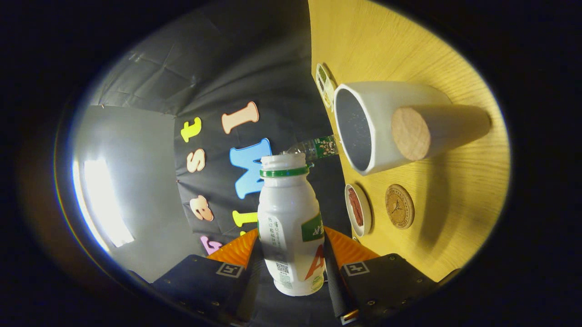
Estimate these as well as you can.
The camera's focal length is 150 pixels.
For this image, is the camera closer to the coaster @ 400,205 or not, when compared with the cup @ 377,125?
No.
Please give distance of pixel 186,242 from pixel 215,115.
1.453 m.
Kindly provide the distance between the coaster @ 400,205 and the cup @ 377,125.
0.180 m.
Which is at less depth: pixel 270,74 or pixel 186,242?
Pixel 270,74.
How far would I have to move to get from pixel 259,78 to pixel 213,240 in a straight line?
1.385 m.
Roughly how far is pixel 313,220 from pixel 270,74 in the actual scene?
1.035 m.
Estimate depth: pixel 334,177.
0.734 m.
